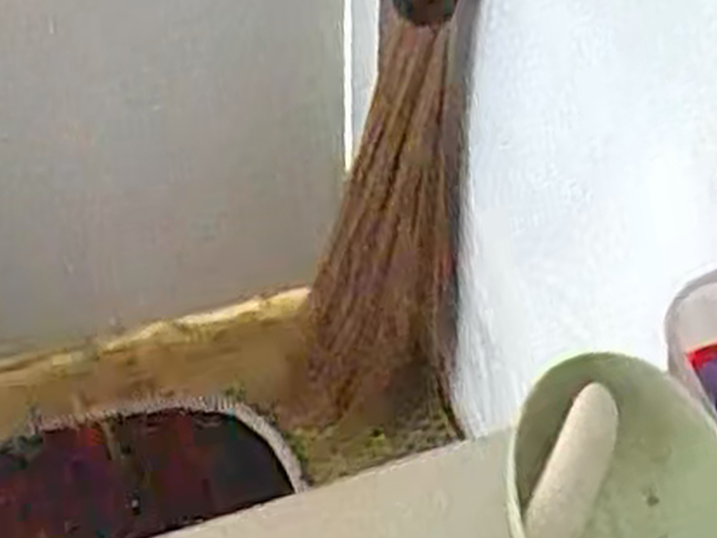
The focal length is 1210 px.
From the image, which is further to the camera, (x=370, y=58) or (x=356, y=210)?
(x=356, y=210)

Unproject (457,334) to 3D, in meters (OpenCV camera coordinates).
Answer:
(0.123, 0.081, 1.495)

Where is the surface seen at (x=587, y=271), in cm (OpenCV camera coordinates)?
(27.4, 0.3, 144.3)

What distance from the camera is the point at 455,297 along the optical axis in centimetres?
146.7

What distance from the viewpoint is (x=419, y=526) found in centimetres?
47.8

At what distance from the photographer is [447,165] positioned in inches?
52.17

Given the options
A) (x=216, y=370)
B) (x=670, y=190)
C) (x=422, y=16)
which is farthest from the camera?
(x=216, y=370)

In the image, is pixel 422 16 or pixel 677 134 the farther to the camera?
pixel 677 134

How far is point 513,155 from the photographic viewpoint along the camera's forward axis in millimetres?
1323

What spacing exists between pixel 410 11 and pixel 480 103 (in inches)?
6.62

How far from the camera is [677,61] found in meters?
1.258

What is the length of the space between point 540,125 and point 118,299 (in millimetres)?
567

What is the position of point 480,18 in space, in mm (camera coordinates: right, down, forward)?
(114, -236, 1146)

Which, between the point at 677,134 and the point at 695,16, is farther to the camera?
the point at 677,134

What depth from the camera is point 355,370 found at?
1.516 metres

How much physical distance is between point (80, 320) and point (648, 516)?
112.9cm

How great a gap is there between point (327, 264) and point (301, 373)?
16.8cm

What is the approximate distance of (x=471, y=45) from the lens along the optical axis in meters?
1.178

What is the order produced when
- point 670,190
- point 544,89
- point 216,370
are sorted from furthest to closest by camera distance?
point 216,370 > point 670,190 > point 544,89

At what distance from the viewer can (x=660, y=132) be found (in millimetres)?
1340

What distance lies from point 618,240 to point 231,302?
50.6 centimetres

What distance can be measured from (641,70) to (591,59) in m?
0.063

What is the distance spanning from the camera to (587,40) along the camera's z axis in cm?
120.8
